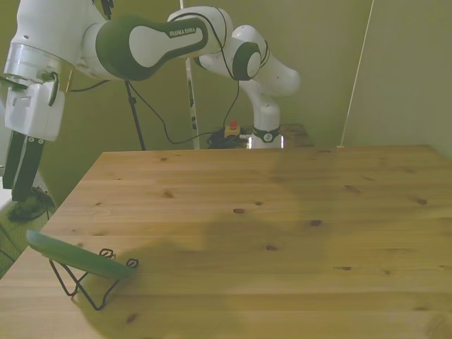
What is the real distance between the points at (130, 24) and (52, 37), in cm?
11.4
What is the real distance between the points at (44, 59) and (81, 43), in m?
0.08
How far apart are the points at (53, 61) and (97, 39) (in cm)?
7.3
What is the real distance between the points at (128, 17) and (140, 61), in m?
0.07
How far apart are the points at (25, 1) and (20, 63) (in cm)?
9.1
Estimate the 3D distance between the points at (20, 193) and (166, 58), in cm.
31.4
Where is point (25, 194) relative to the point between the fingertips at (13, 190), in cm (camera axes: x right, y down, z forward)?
3.9, 0.4, -2.9
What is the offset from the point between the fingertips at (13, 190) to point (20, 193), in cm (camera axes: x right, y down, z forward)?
3.6, 0.2, -3.3
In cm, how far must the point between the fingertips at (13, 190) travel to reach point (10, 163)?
5.4
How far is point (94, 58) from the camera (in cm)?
45.1
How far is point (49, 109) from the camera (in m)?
0.37
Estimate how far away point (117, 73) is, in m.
0.44
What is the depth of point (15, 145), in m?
0.46
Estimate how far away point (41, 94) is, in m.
0.36
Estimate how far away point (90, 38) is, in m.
0.44
